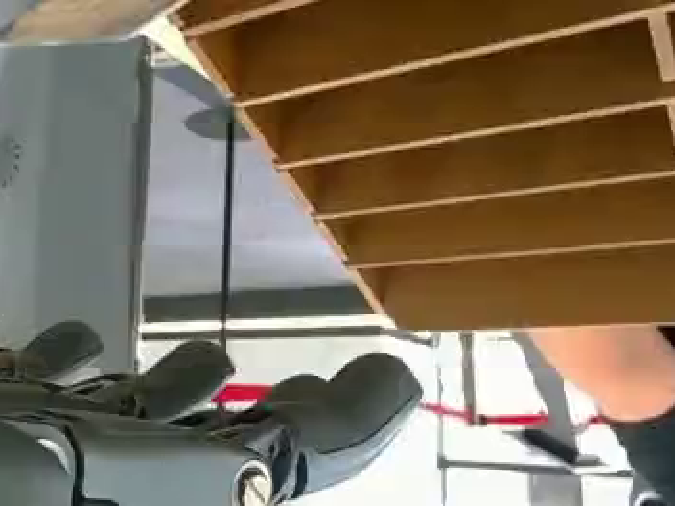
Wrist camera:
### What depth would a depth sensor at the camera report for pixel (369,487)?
4.17 m

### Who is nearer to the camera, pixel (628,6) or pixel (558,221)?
pixel (628,6)

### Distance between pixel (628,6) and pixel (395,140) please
0.06 m

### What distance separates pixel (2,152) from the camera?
1.35 m

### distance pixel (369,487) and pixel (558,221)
4.09 m

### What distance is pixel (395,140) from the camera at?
0.22 m

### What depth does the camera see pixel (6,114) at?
1.37 m

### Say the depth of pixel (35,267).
1.26 m

